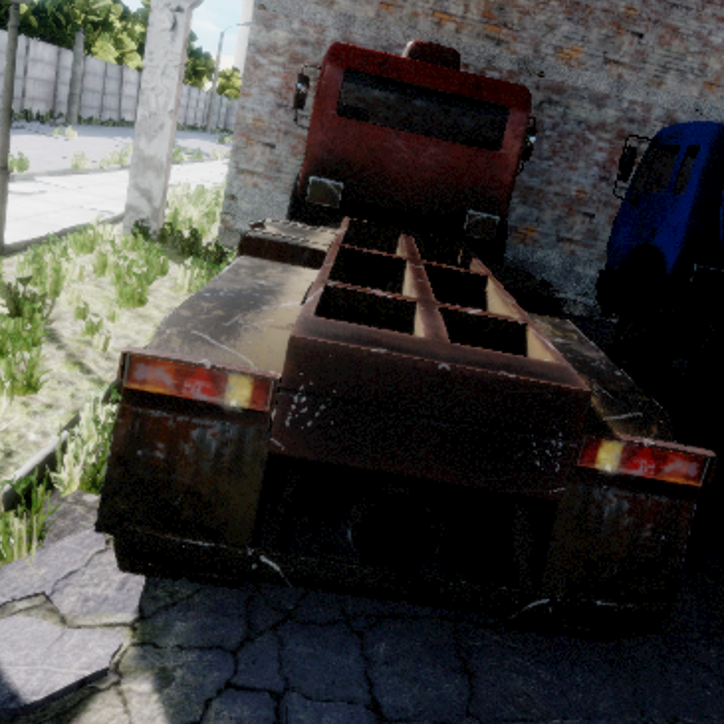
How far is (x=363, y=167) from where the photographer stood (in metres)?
8.21

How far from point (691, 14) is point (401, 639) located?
12.3m

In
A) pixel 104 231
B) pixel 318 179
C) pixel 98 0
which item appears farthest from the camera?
pixel 98 0

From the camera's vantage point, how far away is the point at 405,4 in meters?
10.9

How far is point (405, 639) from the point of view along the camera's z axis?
144 inches

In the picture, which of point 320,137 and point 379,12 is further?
point 379,12

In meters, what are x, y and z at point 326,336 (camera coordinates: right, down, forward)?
(-0.15, -0.14, 2.91)

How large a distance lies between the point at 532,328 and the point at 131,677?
2696 millimetres

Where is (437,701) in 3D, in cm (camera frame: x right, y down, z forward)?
(39, 163, 332)

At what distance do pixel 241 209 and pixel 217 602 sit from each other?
31.8ft

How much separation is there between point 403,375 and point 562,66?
34.9ft

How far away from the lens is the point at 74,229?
427 inches

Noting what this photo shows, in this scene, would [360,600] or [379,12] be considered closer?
[360,600]

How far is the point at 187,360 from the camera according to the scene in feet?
9.46

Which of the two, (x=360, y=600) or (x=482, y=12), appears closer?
(x=360, y=600)

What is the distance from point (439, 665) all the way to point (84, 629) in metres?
1.77

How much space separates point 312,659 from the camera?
11.3ft

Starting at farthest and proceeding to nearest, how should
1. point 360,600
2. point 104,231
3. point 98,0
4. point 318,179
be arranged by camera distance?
1. point 98,0
2. point 104,231
3. point 318,179
4. point 360,600

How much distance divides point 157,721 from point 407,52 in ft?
25.7

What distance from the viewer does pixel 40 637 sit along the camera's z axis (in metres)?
3.28

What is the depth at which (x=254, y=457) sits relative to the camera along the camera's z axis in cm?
306

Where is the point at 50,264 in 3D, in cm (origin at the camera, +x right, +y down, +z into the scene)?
(-381, -127, 818)

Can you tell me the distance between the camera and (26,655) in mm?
3143
